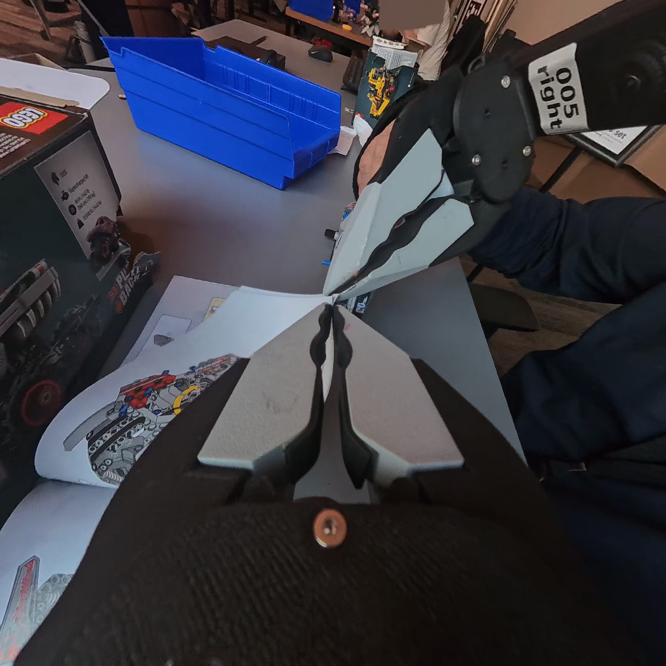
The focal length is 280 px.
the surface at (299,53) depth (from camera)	1083 mm
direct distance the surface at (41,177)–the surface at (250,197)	298 mm
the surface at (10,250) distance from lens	134 mm
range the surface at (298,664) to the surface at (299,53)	1542 mm
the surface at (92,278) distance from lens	193 mm
